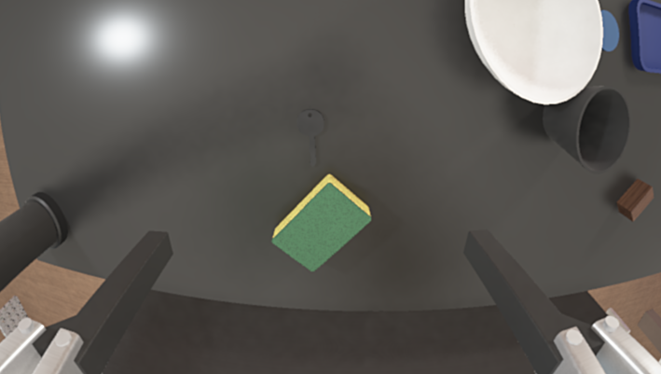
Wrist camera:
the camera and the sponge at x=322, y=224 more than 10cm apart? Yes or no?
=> yes
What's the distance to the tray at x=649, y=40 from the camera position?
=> 25.5cm
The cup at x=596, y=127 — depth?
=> 27.9cm
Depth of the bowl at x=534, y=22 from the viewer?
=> 26.3cm
